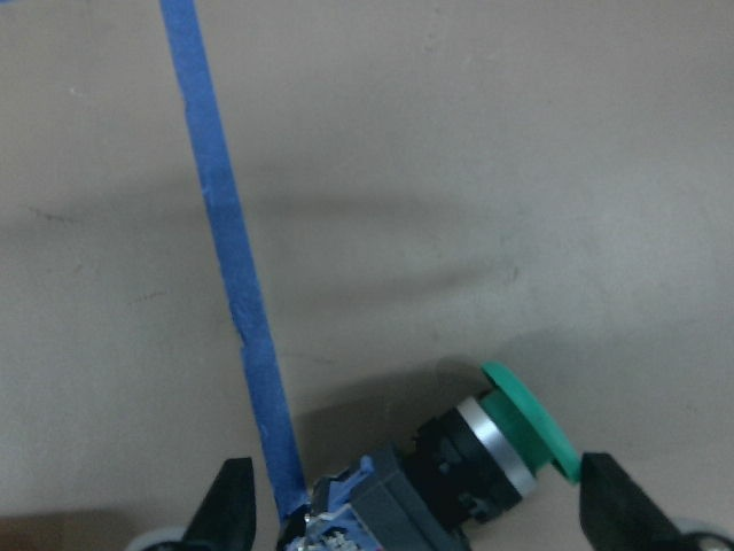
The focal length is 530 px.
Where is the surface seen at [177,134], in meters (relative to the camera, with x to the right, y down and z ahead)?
(-0.058, -0.043, 0.161)

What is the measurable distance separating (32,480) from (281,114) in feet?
0.43

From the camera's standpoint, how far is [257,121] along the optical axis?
0.535ft

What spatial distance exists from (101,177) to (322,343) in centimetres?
8.3

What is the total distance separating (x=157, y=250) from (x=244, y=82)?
5.8cm

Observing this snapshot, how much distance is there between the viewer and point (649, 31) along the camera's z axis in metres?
0.18

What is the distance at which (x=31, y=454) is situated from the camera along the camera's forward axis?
153 mm

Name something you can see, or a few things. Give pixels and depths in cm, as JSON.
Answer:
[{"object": "green button", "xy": [459, 458], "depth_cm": 14.4}]

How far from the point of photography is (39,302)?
155 mm

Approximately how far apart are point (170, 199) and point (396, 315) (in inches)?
3.02

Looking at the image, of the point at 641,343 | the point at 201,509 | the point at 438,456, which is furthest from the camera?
the point at 641,343

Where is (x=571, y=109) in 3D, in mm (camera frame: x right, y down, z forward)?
(65, -54, 172)

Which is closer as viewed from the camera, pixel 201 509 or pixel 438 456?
pixel 201 509

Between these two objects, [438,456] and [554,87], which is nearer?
[438,456]

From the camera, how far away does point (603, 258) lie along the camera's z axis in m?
0.17

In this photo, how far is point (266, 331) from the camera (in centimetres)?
16.1

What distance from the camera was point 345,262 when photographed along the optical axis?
0.16 meters

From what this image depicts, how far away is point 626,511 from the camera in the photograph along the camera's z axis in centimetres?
11.7
